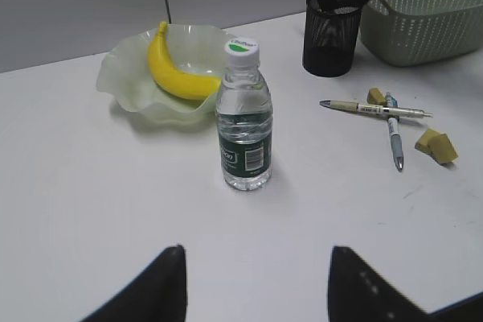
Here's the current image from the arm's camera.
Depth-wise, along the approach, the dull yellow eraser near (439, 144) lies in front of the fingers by 34.2 centimetres.
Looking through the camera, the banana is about 53.7 centimetres away.
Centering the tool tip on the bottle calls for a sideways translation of 0.7 centimetres to the left.
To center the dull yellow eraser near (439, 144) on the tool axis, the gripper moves 21.6 centimetres to the right and 6.4 centimetres down.
